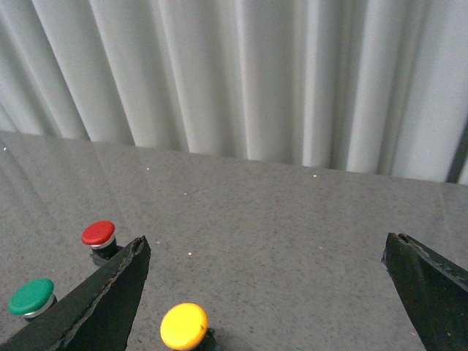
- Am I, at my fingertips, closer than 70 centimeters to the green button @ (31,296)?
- Yes
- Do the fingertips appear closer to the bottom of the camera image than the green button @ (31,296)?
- No
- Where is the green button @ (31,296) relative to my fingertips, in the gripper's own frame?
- 20.3 centimeters left, 16.7 centimeters down, 10.7 centimeters forward
